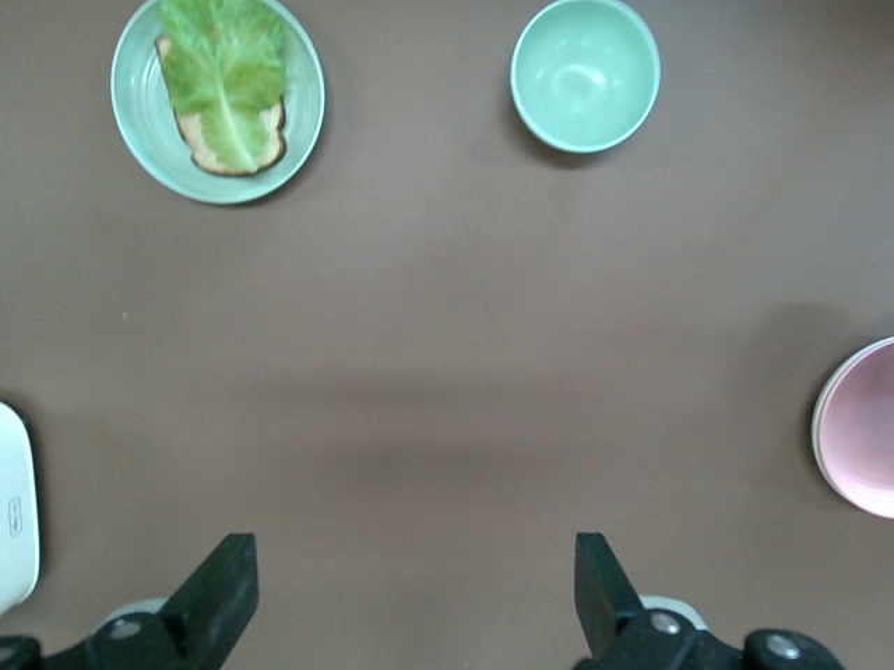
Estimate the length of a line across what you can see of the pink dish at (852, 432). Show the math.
Real span ≈ 15.9 cm
Edges: (852, 356), (852, 503)
Span in pixels = 503 − 356 = 147 px
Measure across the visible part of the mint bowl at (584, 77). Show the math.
Real span ≈ 13.4 cm
Edges: (510, 76), (660, 76)
Span in pixels = 660 − 510 = 150 px
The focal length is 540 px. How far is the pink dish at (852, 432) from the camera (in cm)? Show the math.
Depth = focal length × real span / span in pixels = 540 × 15.9 / 147 = 58.4 cm
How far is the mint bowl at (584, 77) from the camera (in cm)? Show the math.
Depth = focal length × real span / span in pixels = 540 × 13.4 / 150 = 48.2 cm
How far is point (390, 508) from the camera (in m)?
0.59
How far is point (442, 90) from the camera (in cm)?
53.3
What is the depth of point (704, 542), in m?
0.60
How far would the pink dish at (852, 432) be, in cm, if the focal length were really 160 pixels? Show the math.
Depth = focal length × real span / span in pixels = 160 × 15.9 / 147 = 17.3 cm
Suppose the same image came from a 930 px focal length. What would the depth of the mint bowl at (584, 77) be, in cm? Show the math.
Depth = focal length × real span / span in pixels = 930 × 13.4 / 150 = 83.1 cm
